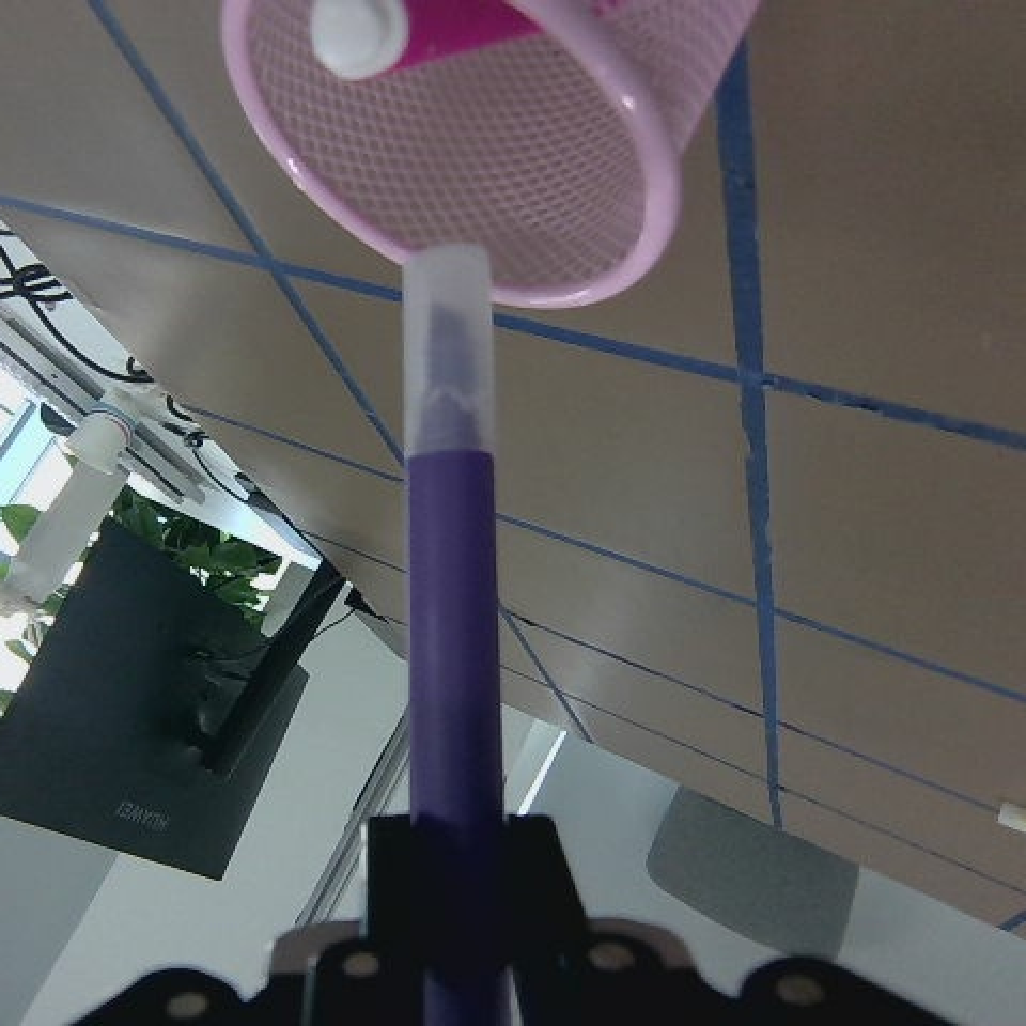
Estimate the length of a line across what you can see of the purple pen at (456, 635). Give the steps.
Real span ≈ 1.4 cm
Edges: (411, 637), (497, 635)
Span in pixels = √((497 - 411)² + (637 - 635)²) = 86 px
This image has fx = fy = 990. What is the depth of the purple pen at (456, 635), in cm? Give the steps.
Distance from the camera = focal length × real span / span in pixels = 990 × 1.4 / 86 = 16.1 cm
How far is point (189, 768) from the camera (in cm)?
123.4
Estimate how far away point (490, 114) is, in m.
0.227
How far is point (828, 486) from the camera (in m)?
0.418
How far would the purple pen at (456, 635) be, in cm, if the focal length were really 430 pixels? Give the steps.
Distance from the camera = focal length × real span / span in pixels = 430 × 1.4 / 86 = 7.0 cm
